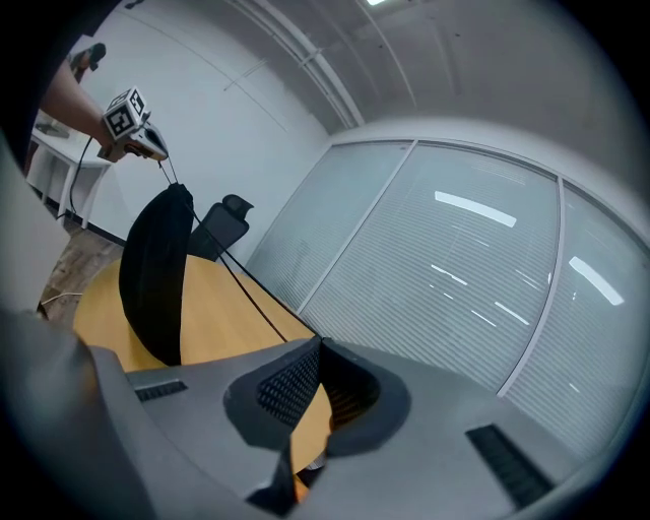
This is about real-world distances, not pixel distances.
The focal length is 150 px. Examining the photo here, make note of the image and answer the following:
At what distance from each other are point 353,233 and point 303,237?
476mm

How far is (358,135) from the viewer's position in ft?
4.700

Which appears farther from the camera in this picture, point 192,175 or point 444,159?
point 192,175

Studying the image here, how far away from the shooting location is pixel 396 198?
890 mm

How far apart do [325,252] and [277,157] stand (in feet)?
4.275

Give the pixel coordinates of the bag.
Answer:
[155, 275]

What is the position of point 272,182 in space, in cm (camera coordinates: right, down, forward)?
(-60.1, -89.4, 157.0)

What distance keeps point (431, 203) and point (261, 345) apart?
1.078 m

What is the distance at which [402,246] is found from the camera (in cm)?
76.5

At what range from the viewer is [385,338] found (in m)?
0.644

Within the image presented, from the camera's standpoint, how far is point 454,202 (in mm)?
661

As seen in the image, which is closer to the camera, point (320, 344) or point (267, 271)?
point (320, 344)

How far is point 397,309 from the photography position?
0.666 metres

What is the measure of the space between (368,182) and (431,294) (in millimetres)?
914

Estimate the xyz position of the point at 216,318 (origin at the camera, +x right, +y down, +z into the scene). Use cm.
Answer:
(-38.2, 20.1, 45.3)

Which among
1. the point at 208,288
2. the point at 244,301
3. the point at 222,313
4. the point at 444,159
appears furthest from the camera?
the point at 444,159

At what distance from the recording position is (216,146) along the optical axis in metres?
1.116

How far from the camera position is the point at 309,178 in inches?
63.66
